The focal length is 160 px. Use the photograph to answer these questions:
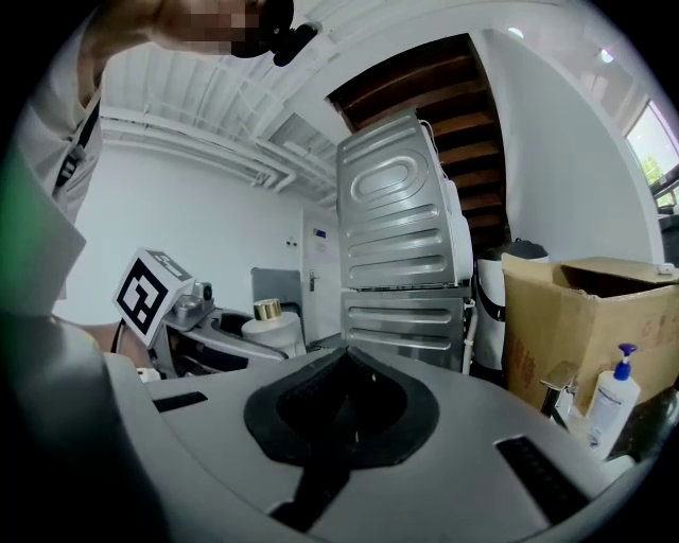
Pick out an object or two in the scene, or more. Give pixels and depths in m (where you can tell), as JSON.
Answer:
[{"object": "cardboard box", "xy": [563, 319]}, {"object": "ribbed metal appliance", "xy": [404, 256], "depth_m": 0.555}, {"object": "held bottle", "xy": [265, 308], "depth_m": 0.160}]

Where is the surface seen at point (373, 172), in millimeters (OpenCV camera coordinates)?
(128, -432, 637)

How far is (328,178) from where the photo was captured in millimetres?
1935

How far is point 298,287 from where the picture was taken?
6.511 ft

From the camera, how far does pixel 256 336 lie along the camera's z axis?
0.138 meters

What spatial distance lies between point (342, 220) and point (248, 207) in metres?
1.607

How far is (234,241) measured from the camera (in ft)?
5.141

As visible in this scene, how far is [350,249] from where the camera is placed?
2.276 ft

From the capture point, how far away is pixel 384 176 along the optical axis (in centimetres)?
60.7

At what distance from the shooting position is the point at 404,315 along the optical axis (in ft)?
1.786

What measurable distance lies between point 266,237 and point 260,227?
14.3cm

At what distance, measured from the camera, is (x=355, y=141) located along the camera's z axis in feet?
2.302

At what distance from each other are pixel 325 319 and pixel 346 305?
6.462 ft

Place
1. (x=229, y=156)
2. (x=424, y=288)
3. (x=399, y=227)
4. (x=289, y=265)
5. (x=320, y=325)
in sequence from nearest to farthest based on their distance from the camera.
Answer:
(x=424, y=288)
(x=399, y=227)
(x=229, y=156)
(x=289, y=265)
(x=320, y=325)

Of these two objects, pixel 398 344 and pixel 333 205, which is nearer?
pixel 398 344

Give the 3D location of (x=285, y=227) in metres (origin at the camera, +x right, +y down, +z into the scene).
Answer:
(-0.824, -0.596, 2.119)

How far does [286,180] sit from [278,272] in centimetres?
115.8

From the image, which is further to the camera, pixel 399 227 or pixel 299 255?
pixel 299 255
